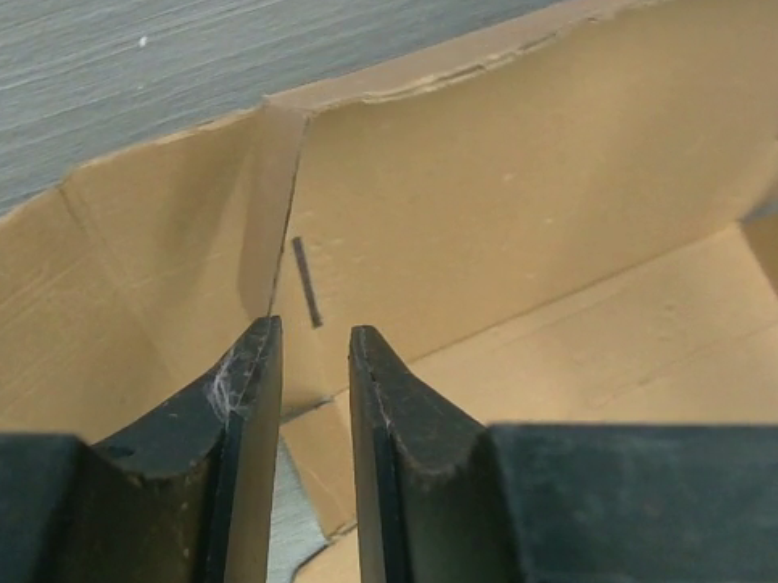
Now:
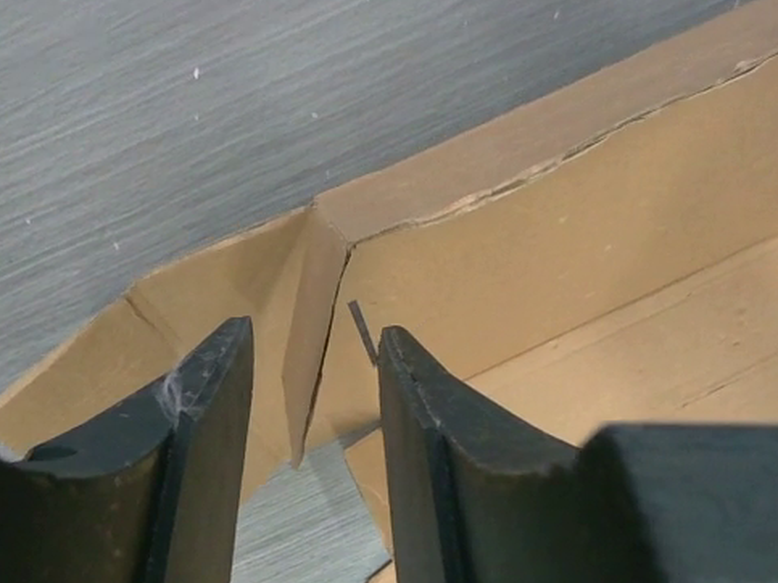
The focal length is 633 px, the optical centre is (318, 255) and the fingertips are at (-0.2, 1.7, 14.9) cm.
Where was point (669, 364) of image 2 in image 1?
[603, 356]
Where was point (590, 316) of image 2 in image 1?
[529, 304]
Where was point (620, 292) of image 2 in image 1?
[559, 278]
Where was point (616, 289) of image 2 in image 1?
[555, 273]
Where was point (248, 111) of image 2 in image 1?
[196, 85]
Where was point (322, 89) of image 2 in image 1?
[276, 70]
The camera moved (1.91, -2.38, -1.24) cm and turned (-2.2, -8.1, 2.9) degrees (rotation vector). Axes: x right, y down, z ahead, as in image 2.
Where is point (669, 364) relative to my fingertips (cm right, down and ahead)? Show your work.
Match in image 1: (603, 356)
Lens distortion: small
Corrected for the turn = (603, 356) rotated by (2.2, 8.1, -2.9) degrees = (722, 320)
Disparity in x = 722 − 669 = 53 px
Pixels from centre = 722 − 318 = 404 px
Depth = (focal length × move right − pixels from centre × move ahead) ÷ disparity = (633 × 1.91 − 404 × (-1.24)) ÷ 53 = (1209.03 − (-500.96)) ÷ 53 = 1709.99 ÷ 53 = 32.3 cm
Right of the camera ≈ 18.1 cm
Down from the camera ≈ 5.6 cm
From the fingertips = (right, down, depth) − fingertips = (18.1, 5.6, 32.3) − (-0.2, 1.7, 14.9) = (18.3, 3.9, 17.4) cm
Between the fingers? no
